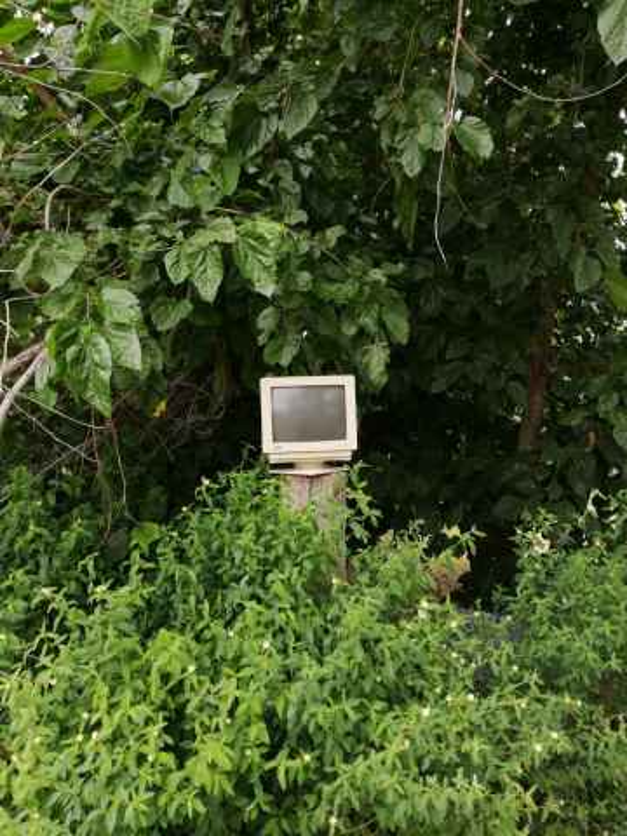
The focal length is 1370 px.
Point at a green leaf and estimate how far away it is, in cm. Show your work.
Position in the image: (91, 370)
Edge pixels: (84, 328), (101, 413)
Size in the image = √((101 − 84)² + (413 − 328)²) = 87 px
Physical size ≈ 25.9 cm
Depth = focal length × physical size ÷ size in the image = 1370 × 25.9 ÷ 87 = 407.9 cm
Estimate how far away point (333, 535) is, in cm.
508.9
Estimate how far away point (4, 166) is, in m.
5.18
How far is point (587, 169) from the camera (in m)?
5.95
